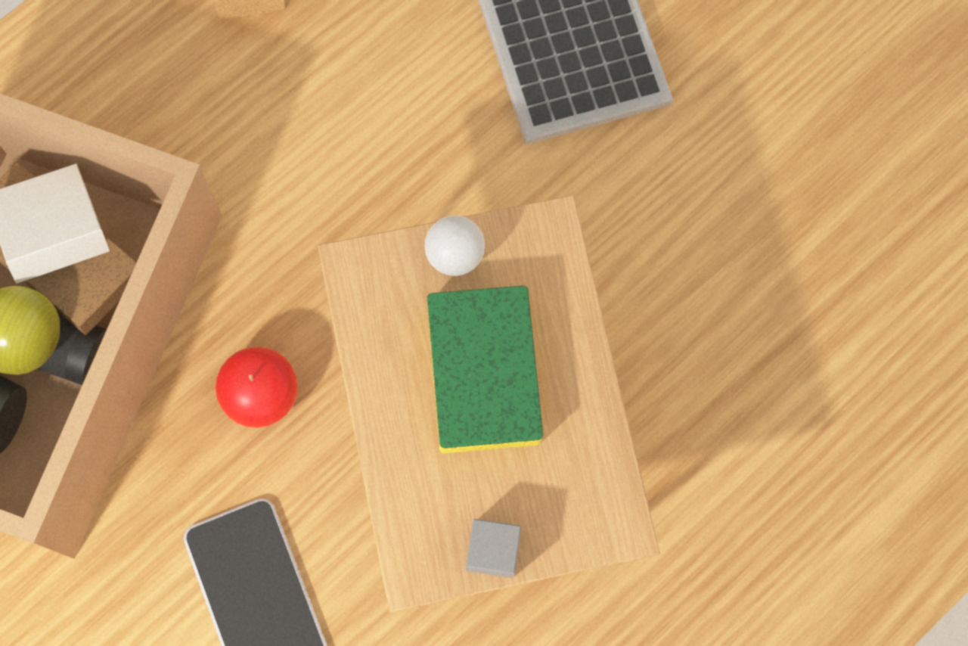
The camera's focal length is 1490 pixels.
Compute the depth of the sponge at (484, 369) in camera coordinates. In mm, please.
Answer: 1031 millimeters
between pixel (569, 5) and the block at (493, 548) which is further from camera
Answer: pixel (569, 5)
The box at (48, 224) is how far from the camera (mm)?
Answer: 1114 millimeters
